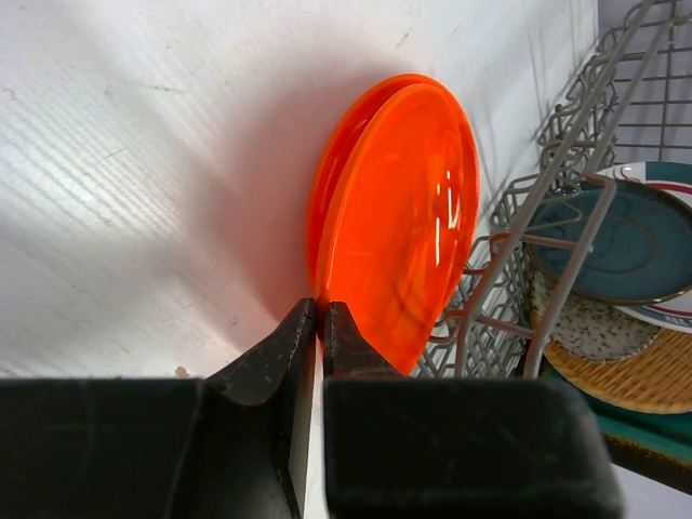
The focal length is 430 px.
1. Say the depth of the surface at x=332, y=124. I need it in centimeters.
I'd say 20.1 centimeters.
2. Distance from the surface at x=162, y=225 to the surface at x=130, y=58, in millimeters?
roughly 55 millimeters
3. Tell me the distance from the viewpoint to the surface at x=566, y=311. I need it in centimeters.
Estimated at 39.3 centimeters.
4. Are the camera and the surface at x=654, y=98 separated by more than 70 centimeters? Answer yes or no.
no
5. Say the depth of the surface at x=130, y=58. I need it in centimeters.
Somewhere near 13.5 centimeters.
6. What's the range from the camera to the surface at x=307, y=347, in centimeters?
Around 11.2 centimeters.
